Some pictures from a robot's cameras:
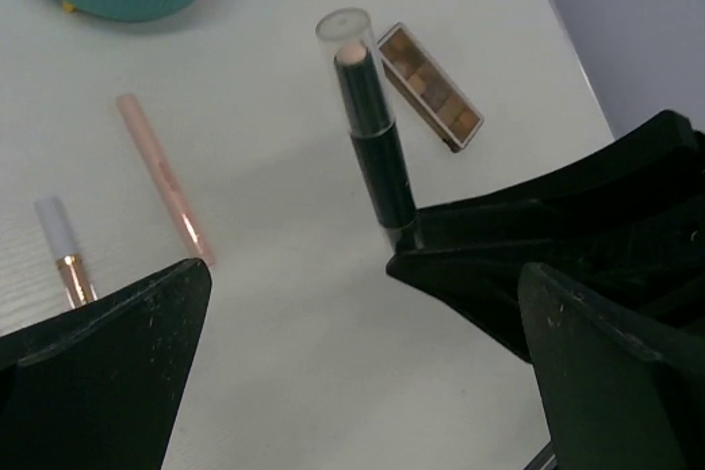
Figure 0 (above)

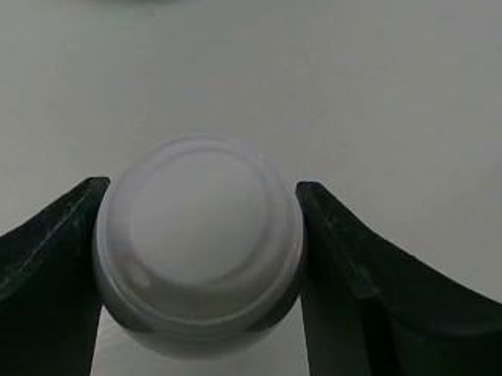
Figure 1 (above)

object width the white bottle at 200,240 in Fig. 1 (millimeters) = 40
